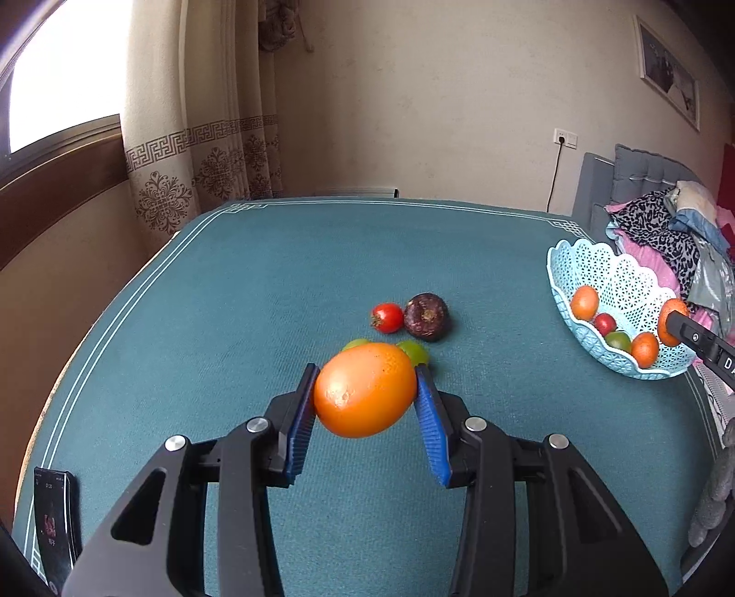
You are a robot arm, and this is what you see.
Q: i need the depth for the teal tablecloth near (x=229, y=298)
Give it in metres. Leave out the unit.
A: 0.279
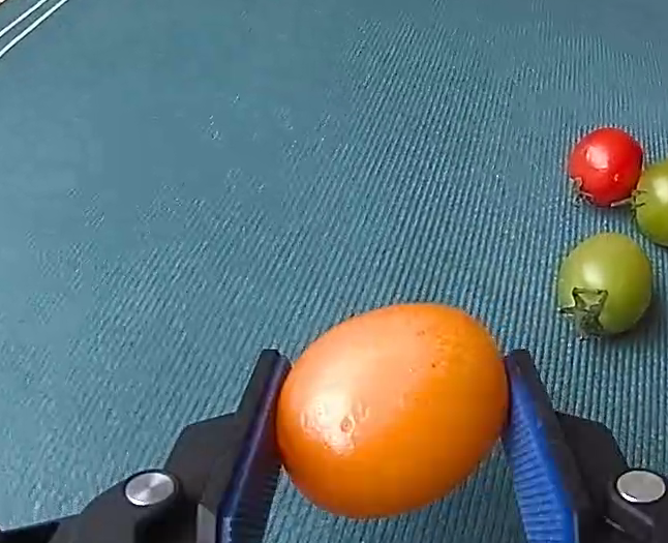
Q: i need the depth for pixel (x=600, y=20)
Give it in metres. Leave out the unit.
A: 0.314
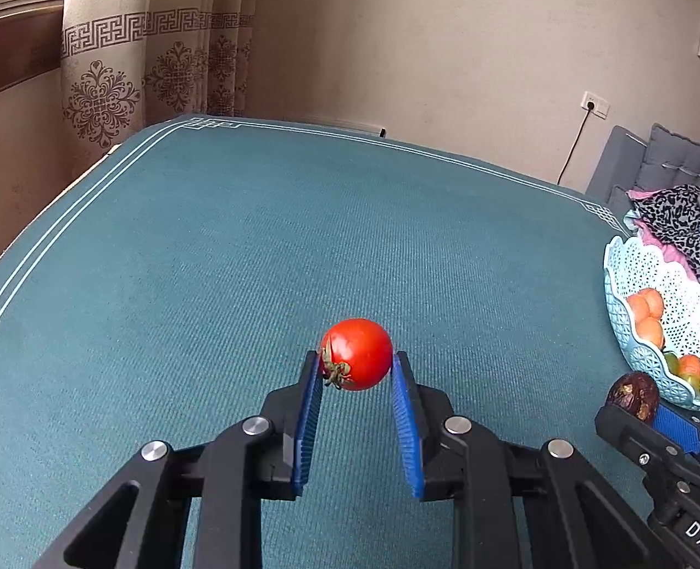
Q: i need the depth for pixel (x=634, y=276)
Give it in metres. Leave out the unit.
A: 0.283
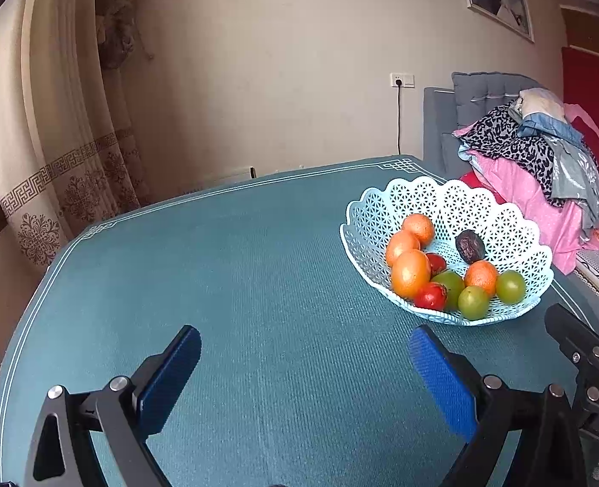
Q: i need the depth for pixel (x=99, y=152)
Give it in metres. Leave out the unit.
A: 0.751
